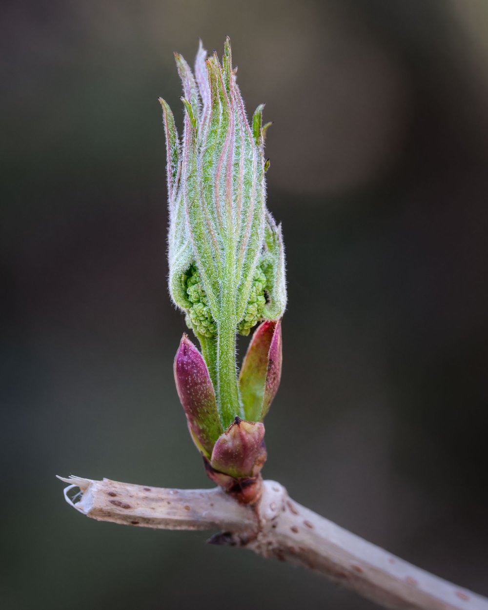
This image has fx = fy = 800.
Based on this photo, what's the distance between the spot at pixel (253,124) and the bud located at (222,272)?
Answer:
Just about 1.3 cm.
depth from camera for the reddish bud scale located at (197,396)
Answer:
6.8 cm, roughly.
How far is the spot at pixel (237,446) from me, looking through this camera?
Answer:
That's 6.8 cm.
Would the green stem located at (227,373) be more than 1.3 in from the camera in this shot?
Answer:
yes
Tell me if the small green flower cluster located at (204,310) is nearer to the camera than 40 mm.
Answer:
no
